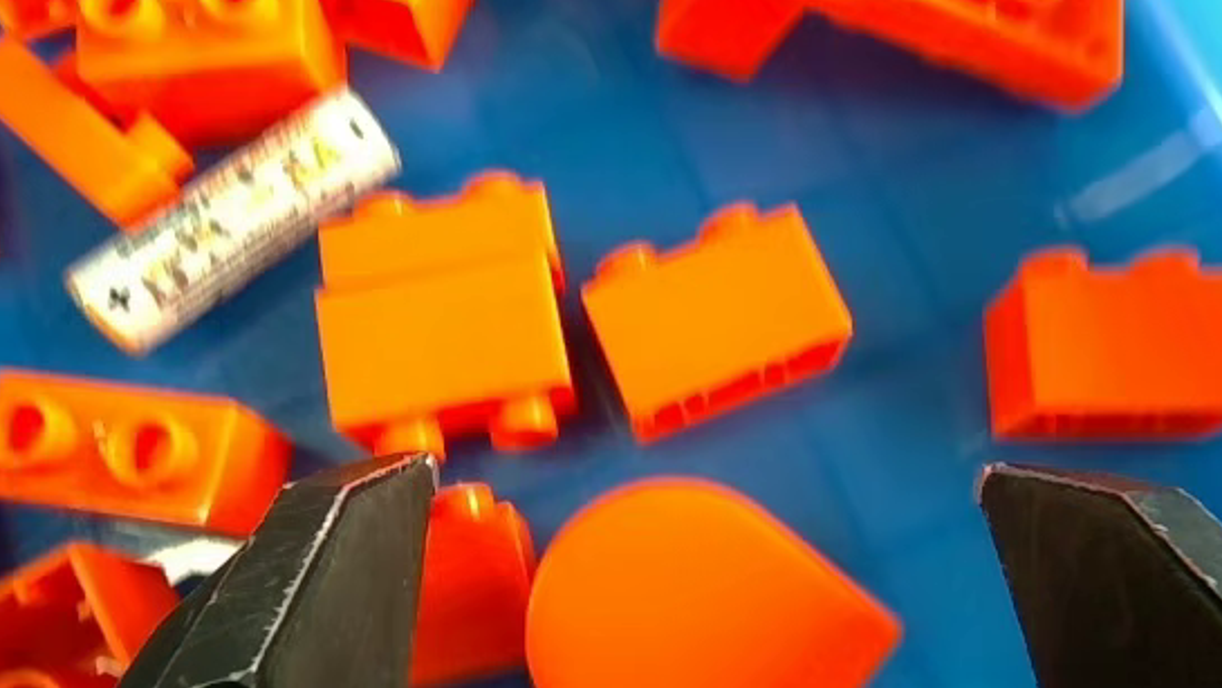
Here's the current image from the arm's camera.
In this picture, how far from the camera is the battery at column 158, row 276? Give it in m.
Around 0.12m.
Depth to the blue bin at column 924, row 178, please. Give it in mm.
It's about 134mm away.
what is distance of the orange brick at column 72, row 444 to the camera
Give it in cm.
Somewhere near 10cm.
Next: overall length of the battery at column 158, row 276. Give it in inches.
I'd guess 2in.
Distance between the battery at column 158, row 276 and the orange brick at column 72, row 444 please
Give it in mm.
I get 27mm.
